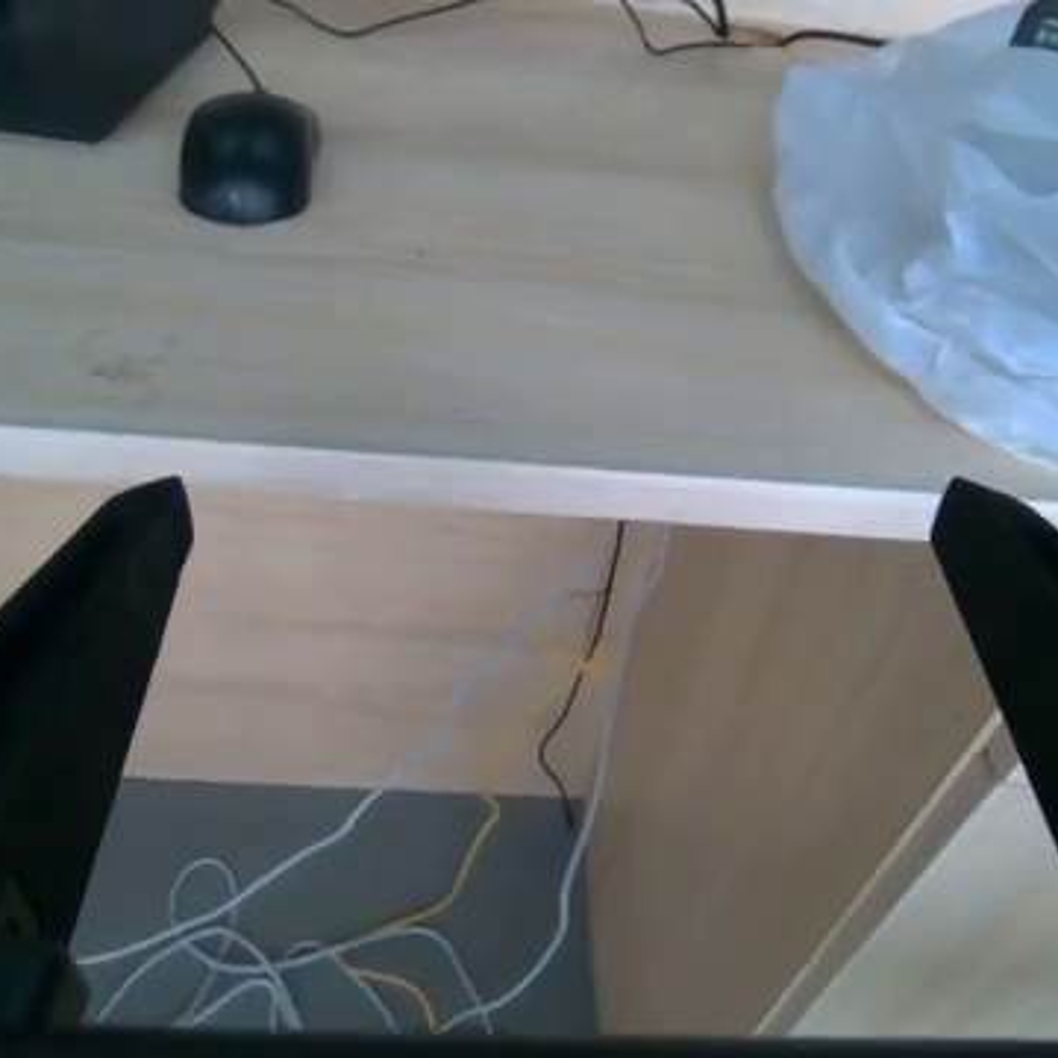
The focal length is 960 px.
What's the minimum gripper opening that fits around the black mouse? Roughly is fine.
roughly 5 cm
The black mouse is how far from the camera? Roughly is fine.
Maybe 39 cm.
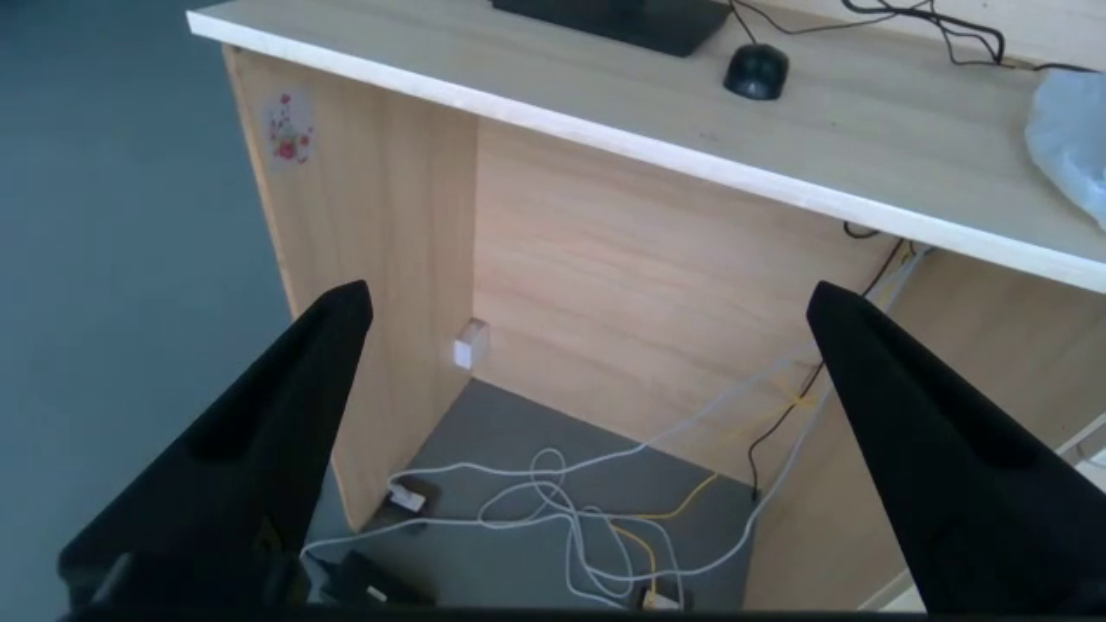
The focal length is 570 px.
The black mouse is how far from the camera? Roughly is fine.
Maybe 47 cm.
